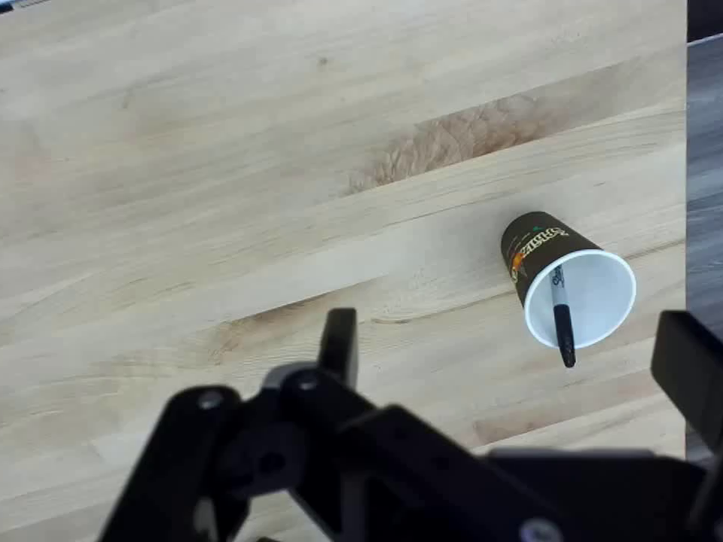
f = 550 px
how far past the spot at pixel [419, 458] is the spot at pixel [646, 162], depth-wise
=> Roughly 39.2cm
Let me check the distance from the black-capped marker @ [563, 332] to the spot at pixel [273, 229].
=> Roughly 25.6cm
what is distance of the black-capped marker @ [563, 332] to the camera
=> Roughly 42.5cm
How far away does the spot at pixel [74, 441] sit from the point where this was shot?
=> Roughly 57.4cm
Where along the depth axis is the spot at pixel [703, 511], counting from the camera?
=> Roughly 7.0cm
What depth would a depth sensor at the camera report for the spot at pixel [273, 229]?
=> Roughly 48.1cm
Where along the depth axis is the spot at pixel [176, 222], counting from the camera?
=> Roughly 47.1cm
